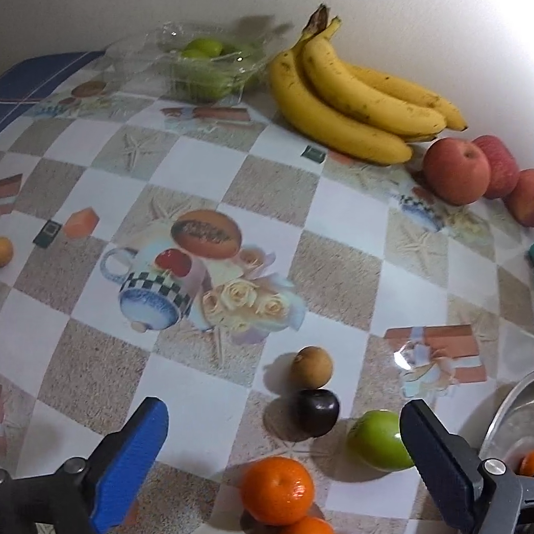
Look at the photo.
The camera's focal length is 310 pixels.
Q1. how wide would u say the dark cherry at (316,410) is
A1. About 26 mm, judging by the image.

Q2. For this image, determine the depth of the green oval fruit at (373,437).
A2. Estimated at 162 mm.

Q3. How much distance separates the camera from the dark cherry at (316,410)?
A3. It's roughly 170 mm from the lens.

Q4. distance from the dark cherry at (316,410) to the green oval fruit at (373,437)?
A4. Looks like 37 mm.

